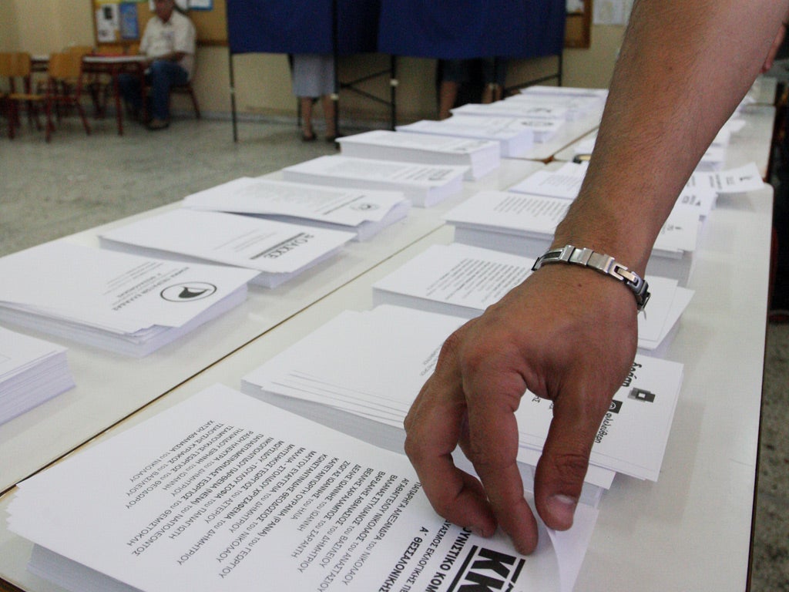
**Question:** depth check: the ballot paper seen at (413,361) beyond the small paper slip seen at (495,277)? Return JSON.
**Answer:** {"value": false}

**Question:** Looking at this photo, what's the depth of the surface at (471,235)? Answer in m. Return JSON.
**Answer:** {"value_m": 0.888}

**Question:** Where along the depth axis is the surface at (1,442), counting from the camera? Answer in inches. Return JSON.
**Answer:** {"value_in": 22.4}

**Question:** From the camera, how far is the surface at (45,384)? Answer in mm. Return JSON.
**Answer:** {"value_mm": 613}

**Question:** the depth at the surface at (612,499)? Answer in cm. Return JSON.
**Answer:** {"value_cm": 52.3}

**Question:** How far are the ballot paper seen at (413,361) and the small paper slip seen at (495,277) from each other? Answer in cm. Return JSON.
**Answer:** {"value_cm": 17.2}

